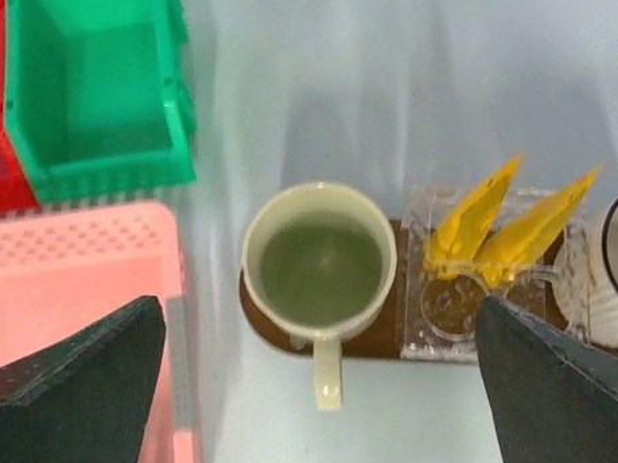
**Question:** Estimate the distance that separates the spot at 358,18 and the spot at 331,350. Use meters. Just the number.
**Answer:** 0.313

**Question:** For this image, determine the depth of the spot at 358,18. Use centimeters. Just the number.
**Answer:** 50.3

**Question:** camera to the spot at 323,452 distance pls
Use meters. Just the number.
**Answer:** 0.399

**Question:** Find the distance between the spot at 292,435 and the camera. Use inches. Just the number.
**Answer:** 15.9

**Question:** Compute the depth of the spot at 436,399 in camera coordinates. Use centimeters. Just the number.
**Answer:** 40.4

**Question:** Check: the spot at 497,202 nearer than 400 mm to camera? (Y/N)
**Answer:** Y.

